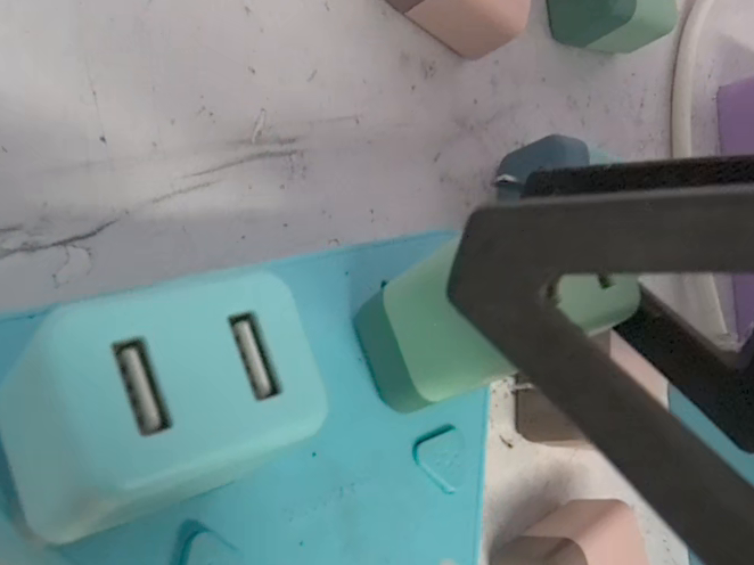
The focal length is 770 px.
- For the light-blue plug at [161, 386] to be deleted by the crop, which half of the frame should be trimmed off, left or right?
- Left.
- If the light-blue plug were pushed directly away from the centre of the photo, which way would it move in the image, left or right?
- Left.
